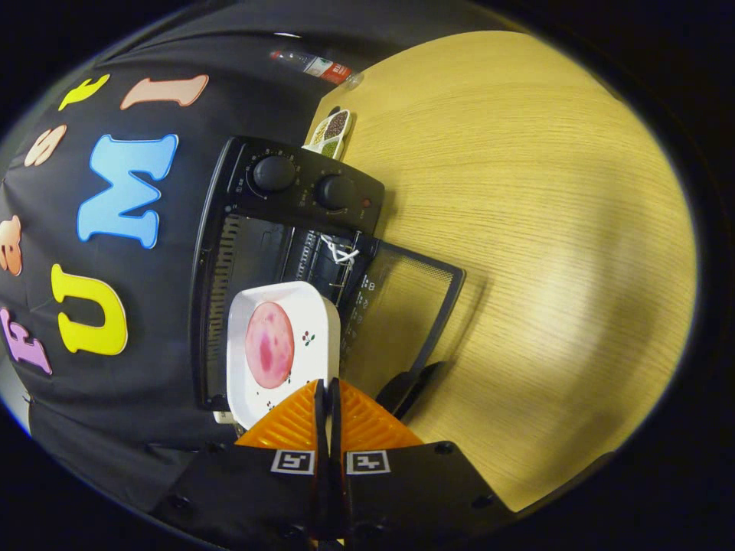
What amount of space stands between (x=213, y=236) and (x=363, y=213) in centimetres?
14.4

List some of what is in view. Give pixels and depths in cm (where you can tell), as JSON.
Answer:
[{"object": "plastic bottle", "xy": [316, 67]}, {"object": "white cord", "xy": [338, 255]}, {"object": "wooden table", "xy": [542, 229], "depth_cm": 15.0}, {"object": "black toaster oven", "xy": [266, 229]}, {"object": "white square plate", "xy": [312, 317]}]

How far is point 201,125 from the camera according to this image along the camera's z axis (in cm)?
44.8

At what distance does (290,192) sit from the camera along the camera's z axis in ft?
0.651

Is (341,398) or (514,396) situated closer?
(341,398)

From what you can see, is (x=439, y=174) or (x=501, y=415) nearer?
(x=501, y=415)

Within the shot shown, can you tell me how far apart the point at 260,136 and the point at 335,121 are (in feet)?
1.056

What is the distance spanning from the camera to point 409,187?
25.6 cm

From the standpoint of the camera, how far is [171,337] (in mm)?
554

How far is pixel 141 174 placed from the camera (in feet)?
1.315

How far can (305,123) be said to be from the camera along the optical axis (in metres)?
0.592

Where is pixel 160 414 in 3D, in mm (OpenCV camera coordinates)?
(-739, 590, 535)

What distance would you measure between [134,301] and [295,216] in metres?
0.656

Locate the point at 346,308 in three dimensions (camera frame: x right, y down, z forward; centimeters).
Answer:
(-2.2, 4.1, 26.9)

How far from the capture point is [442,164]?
0.734 ft

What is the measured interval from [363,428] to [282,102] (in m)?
0.836

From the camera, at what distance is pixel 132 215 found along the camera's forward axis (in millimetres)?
422

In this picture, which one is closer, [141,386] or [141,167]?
[141,167]
